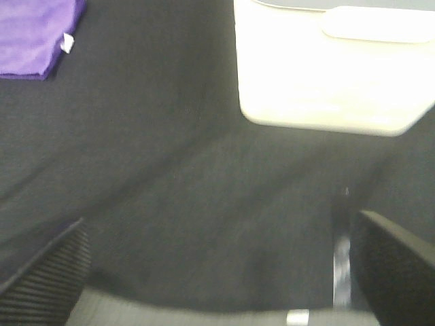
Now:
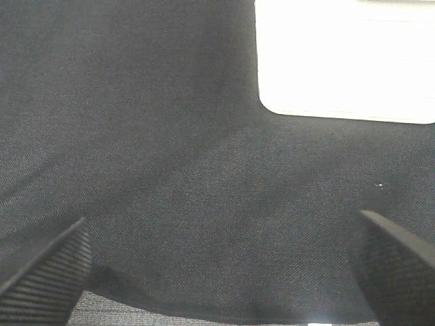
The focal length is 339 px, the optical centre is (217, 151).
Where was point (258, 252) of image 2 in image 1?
[236, 254]
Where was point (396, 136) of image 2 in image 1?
[361, 144]
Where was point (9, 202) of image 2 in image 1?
[2, 208]
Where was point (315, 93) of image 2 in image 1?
[290, 106]
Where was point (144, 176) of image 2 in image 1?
[131, 182]
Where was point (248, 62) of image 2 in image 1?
[229, 68]
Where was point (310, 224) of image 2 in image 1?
[282, 227]
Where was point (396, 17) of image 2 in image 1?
[362, 50]
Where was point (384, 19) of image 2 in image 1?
[352, 51]
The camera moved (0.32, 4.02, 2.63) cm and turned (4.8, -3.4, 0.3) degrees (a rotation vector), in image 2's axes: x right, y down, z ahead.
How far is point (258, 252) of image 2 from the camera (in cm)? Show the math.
In image 1: (236, 254)
Lens distortion: small
With the camera's turn undone = (236, 254) rotated by (-4.8, 3.4, -0.3) degrees = (258, 286)
Shift in y = 286 − 252 = 34 px
Pixels from centre = 286 − 151 = 135 px
Depth = (focal length × move down − pixels from centre × move ahead) ÷ shift = (339 × 4.02 − 135 × 2.63) ÷ 34 = (1362.78 − 355.05) ÷ 34 = 1007.73 ÷ 34 = 29.6 cm
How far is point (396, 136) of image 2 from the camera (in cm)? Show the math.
In image 1: (361, 144)
Lens distortion: small
With the camera's turn undone = (361, 144) rotated by (-4.8, 3.4, -0.3) degrees = (386, 172)
Shift in y = 172 − 136 = 36 px
Pixels from centre = 172 − 151 = 21 px
Depth = (focal length × move down − pixels from centre × move ahead) ÷ shift = (339 × 4.02 − 21 × 2.63) ÷ 36 = (1362.78 − 55.23) ÷ 36 = 1307.55 ÷ 36 = 36.3 cm
